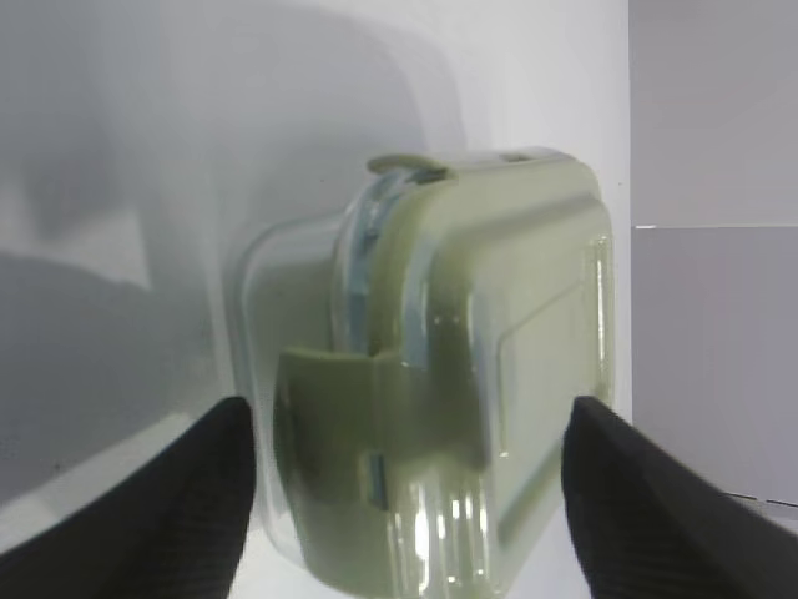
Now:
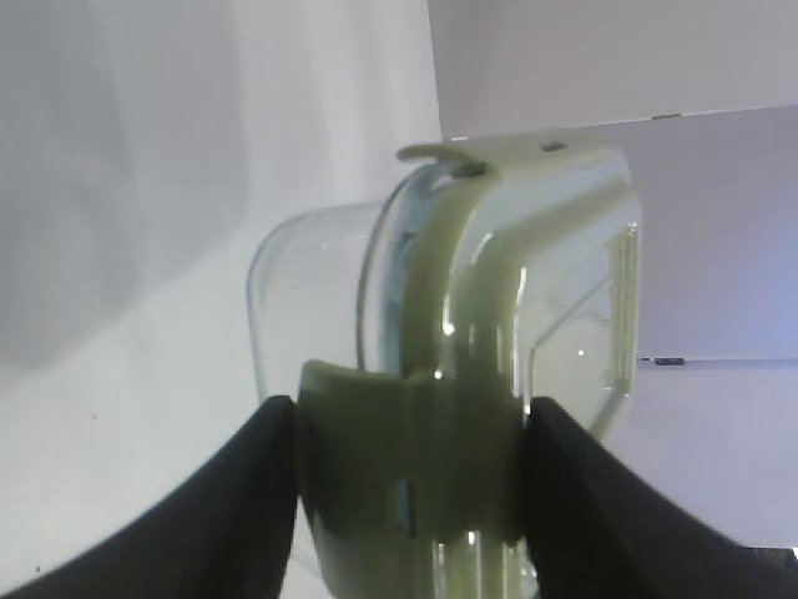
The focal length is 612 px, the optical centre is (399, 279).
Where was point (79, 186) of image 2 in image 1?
[236, 197]
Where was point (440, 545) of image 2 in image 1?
moved
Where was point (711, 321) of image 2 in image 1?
out of view
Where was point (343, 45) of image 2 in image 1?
[534, 113]
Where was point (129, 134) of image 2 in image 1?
[297, 156]
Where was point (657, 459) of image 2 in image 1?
out of view
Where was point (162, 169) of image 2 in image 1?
[325, 198]
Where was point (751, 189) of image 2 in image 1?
out of view
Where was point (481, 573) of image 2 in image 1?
moved
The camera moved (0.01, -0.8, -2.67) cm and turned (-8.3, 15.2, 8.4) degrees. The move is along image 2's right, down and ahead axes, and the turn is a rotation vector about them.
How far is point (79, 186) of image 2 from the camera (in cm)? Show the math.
Same point in image 1: (236, 197)
Lens distortion: small
Corrected for the turn = (236, 197) rotated by (8.3, -15.2, -8.4) degrees = (16, 130)
Parallax in x = 16 - 79 = -63 px
Pixels from centre = 16 - 399 = -383 px
Depth = (focal length * move right - pixels from centre * move ahead) / parallax = (612 * 0.01 - (-383) * (-2.67)) / (-63) = (6.12 - 1022.61) / (-63) = -1016.49 / (-63) = 16.1 cm
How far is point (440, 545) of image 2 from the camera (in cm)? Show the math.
Same point in image 1: it moved, so can't triangulate
Depth by eye: about 9.8 cm
